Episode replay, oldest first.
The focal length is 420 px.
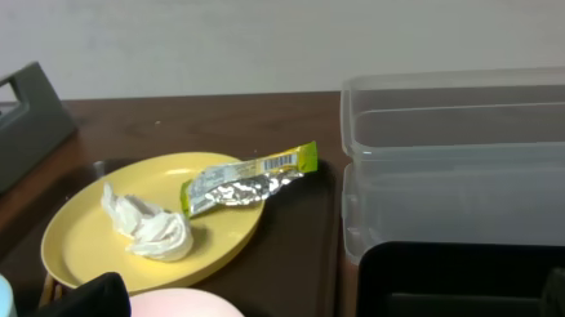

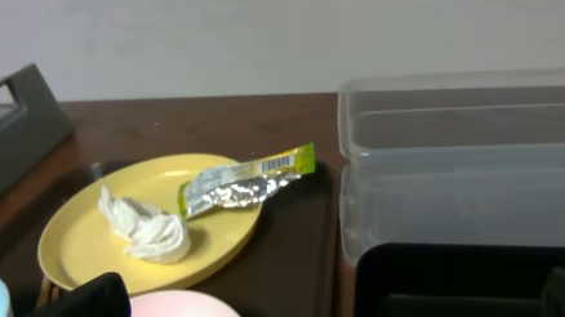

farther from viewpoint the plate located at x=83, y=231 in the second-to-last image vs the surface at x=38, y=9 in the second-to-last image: the surface at x=38, y=9 in the second-to-last image
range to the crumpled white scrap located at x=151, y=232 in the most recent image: 34 cm
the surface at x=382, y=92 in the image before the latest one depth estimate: 37 cm
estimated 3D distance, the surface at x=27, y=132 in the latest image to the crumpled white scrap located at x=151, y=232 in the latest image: 28 cm
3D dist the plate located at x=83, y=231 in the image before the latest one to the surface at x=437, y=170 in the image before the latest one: 33 cm
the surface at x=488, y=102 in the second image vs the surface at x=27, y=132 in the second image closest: the surface at x=488, y=102 in the second image
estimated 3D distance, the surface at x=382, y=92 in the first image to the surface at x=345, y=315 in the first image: 19 cm
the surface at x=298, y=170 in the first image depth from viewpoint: 36 cm
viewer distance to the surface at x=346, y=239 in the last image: 34 cm
